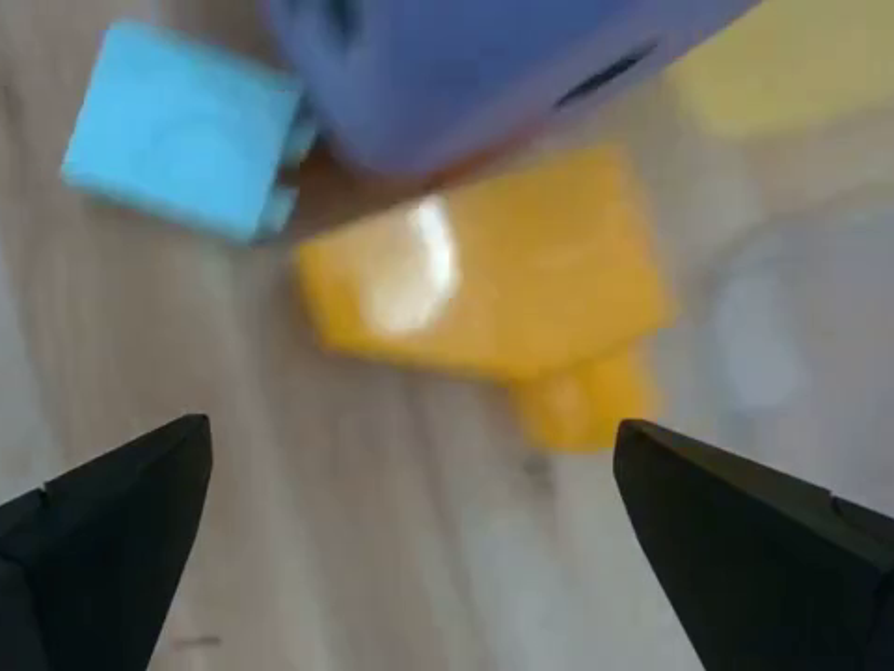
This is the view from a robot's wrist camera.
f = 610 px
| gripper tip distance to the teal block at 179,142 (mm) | 73 |
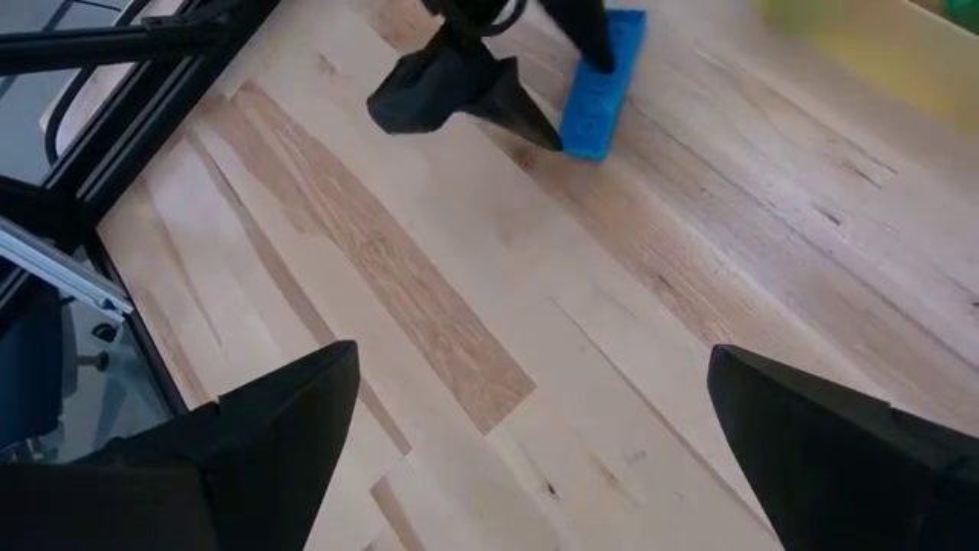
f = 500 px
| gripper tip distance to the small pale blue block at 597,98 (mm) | 240 |
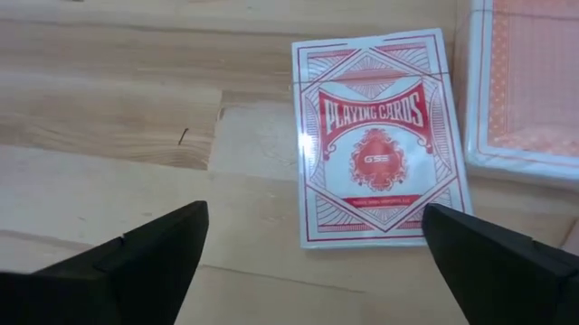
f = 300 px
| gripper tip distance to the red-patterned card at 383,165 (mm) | 33 |
